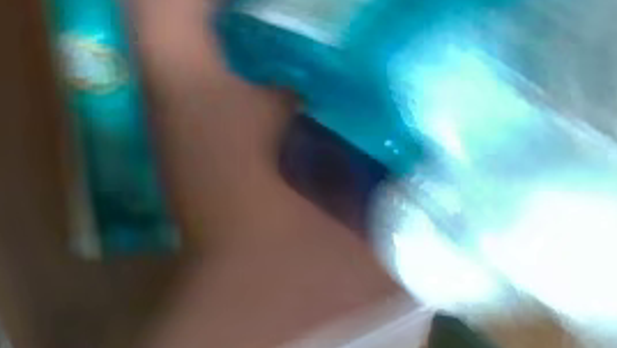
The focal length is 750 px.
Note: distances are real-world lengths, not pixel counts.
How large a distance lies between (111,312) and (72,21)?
10.2 cm

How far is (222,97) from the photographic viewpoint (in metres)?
0.26

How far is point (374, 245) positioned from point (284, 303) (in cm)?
3.5

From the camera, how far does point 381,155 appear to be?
0.18 metres

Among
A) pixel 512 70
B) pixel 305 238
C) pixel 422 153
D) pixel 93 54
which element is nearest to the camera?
pixel 512 70

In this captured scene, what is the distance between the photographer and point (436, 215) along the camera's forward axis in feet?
0.62

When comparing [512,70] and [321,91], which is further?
[321,91]

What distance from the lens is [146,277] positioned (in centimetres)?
26.7

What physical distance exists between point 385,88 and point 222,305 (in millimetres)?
115

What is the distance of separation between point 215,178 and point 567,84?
0.16 metres

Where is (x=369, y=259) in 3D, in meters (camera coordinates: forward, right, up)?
(0.244, 0.018, -0.026)

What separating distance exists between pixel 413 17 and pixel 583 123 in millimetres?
38

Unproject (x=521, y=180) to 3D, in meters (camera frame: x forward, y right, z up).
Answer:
(0.164, 0.043, -0.001)

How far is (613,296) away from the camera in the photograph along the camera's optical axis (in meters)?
0.16

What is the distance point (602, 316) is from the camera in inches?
6.53

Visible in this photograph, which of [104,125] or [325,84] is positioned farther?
[104,125]

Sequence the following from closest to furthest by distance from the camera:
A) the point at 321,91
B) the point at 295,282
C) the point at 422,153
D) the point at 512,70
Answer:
the point at 512,70 → the point at 422,153 → the point at 321,91 → the point at 295,282

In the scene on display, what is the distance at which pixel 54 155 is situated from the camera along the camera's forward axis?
0.809 ft

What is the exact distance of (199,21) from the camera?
25.1 cm

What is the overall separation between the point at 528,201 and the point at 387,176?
0.150 feet

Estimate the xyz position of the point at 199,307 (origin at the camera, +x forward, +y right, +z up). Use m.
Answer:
(0.245, -0.036, -0.043)

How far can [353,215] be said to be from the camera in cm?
23.4

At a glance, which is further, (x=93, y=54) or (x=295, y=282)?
(x=295, y=282)
